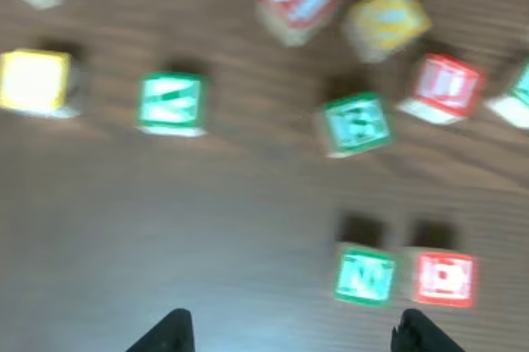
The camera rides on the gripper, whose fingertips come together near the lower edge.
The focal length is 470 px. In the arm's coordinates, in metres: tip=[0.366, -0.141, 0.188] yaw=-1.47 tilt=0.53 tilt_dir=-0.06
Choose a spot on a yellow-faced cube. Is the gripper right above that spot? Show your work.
Yellow-faced cube: at (35, 75)
Spot straight below the gripper: (258, 247)
Error right in the picture ≈ -0.124 m
Error up in the picture ≈ 0.094 m
Picture right, in the arm's axes = (cos(yaw), sin(yaw)) = (cos(-1.47), sin(-1.47)) = (0.101, -0.995)
Picture up, in the arm's axes = (-sin(yaw), cos(yaw)) = (0.995, 0.101)
Move = error right × picture right + error up × picture up = -0.124 × (0.101, -0.995) + 0.094 × (0.995, 0.101) = (0.081, 0.133) m
New position = tip + move = (0.366, -0.141) + (0.081, 0.133) = (0.447, -0.008) m
Distance to move = √(0.081² + 0.133²) = 0.156 m
Lined up (within 0.02 m)? 0.156 ≥ 0.02, so no
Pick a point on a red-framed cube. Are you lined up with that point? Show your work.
Red-framed cube: at (447, 269)
Spot straight below the gripper: (258, 247)
Error right in the picture ≈ 0.106 m
Error up in the picture ≈ -0.010 m
Picture right, in the arm's axes = (cos(yaw), sin(yaw)) = (cos(-1.47), sin(-1.47)) = (0.101, -0.995)
Picture up, in the arm's axes = (-sin(yaw), cos(yaw)) = (0.995, 0.101)
Move = error right × picture right + error up × picture up = 0.106 × (0.101, -0.995) + (-0.010) × (0.995, 0.101) = (0.001, -0.106) m
New position = tip + move = (0.366, -0.141) + (0.001, -0.106) = (0.367, -0.247) m
Distance to move = √(0.001² + (-0.106)²) = 0.106 m
Lined up (within 0.02 m)? 0.106 ≥ 0.02, so no
